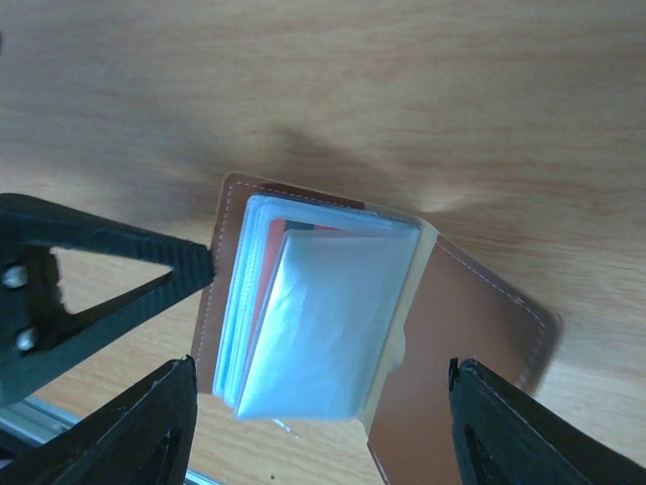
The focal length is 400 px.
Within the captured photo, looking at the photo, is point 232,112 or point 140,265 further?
point 140,265

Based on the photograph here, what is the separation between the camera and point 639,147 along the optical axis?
0.133m

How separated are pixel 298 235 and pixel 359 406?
0.085m

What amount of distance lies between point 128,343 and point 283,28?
0.206 m

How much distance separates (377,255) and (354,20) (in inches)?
3.80

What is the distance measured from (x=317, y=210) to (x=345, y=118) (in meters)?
0.049

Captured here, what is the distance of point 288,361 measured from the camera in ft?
0.504

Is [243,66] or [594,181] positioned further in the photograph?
[243,66]

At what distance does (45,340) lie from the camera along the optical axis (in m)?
0.136

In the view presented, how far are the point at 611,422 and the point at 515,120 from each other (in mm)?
121

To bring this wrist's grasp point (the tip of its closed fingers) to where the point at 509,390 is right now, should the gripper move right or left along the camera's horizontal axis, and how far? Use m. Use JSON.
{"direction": "right", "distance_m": 0.034}

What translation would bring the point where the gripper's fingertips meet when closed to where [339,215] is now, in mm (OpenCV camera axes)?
(7, -43, 53)

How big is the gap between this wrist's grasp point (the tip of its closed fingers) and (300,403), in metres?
0.077

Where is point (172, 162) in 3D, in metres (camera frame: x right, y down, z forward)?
(-0.079, -0.041, 0.211)

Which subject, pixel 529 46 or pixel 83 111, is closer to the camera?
pixel 529 46

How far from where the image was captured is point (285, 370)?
15.5 centimetres

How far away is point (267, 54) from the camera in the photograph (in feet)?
0.587

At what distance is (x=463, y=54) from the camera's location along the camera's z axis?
14.8cm

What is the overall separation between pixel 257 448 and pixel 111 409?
0.180 meters

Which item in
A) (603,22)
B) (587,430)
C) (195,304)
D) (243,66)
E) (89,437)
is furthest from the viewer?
(195,304)

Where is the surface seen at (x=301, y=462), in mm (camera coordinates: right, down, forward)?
(-10, 121, 214)

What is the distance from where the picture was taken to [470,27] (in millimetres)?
146

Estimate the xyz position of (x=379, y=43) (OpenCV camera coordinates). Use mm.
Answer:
(24, -79, 159)

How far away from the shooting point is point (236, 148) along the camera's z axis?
19.4 centimetres

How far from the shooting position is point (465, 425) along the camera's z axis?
3.42 inches

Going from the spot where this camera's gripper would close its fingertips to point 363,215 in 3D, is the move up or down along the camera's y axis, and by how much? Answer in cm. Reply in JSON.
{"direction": "up", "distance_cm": 4.3}

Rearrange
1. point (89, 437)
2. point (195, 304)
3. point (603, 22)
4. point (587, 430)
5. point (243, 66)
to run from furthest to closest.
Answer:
point (195, 304)
point (243, 66)
point (587, 430)
point (603, 22)
point (89, 437)
